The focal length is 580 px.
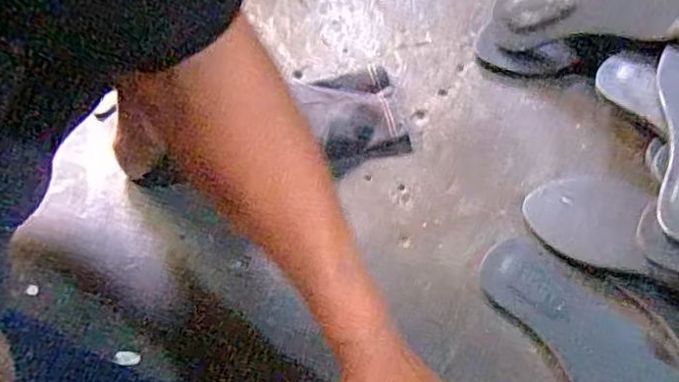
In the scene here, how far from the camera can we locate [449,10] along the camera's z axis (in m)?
0.711

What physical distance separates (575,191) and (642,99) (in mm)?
111

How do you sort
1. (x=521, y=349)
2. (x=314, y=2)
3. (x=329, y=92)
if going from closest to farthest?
(x=521, y=349)
(x=329, y=92)
(x=314, y=2)

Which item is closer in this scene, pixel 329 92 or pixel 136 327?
pixel 136 327

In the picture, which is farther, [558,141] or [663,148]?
[558,141]

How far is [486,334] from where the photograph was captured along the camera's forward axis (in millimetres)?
532

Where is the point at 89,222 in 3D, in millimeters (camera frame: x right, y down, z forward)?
(-252, 34, 636)

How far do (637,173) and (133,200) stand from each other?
517mm

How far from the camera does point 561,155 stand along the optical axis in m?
0.588

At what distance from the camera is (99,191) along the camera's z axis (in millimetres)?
648

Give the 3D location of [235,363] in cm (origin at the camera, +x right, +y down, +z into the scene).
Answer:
(-9.8, 16.8, 56.8)

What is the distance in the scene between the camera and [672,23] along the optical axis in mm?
547

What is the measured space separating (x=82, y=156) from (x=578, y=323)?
0.542m

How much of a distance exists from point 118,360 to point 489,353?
0.348 meters

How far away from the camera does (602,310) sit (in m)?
0.511

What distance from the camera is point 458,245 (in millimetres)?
574

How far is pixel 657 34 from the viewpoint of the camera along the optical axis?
0.559 m

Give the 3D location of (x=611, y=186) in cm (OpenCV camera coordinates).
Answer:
(27.1, -0.6, 54.2)

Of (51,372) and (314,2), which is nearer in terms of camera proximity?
(51,372)

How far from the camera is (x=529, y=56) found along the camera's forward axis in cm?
64.1

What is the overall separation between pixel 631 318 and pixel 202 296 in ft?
1.375

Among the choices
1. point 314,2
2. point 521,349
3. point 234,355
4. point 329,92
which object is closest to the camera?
point 521,349

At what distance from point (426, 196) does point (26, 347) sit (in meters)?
0.399
